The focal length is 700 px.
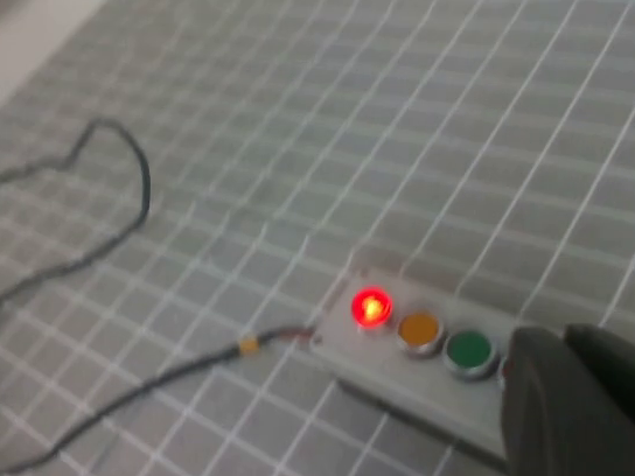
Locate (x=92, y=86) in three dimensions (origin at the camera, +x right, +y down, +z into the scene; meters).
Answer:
(-0.304, -0.205, 0.949)

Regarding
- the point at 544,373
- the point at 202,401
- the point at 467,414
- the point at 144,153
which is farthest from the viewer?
the point at 144,153

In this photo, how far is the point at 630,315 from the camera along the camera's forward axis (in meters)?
0.465

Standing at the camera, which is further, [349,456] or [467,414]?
[349,456]

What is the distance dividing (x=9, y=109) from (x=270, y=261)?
1.940 feet

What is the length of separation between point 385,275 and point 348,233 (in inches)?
5.17

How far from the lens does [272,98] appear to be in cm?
77.4

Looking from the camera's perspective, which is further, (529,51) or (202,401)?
(529,51)

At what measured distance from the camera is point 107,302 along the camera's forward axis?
65.7 cm

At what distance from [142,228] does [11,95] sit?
46.3 centimetres

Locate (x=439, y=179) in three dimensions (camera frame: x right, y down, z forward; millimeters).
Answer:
(103, -50, 604)

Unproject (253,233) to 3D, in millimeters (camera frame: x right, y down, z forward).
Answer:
(-58, -4, 644)

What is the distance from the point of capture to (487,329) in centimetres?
41.5

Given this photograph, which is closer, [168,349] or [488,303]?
[488,303]

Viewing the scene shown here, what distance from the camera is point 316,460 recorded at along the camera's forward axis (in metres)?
0.478

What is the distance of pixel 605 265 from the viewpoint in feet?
1.624

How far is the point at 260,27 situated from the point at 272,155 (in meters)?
0.251

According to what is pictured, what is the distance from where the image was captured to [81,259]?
70.8 centimetres

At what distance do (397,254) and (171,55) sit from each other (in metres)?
0.506

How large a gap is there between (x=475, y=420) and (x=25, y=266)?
53.6cm

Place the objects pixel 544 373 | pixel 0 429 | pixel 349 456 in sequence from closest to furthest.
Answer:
pixel 544 373 → pixel 349 456 → pixel 0 429

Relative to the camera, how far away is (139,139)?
82.0 centimetres

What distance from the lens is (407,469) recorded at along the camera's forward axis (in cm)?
45.1
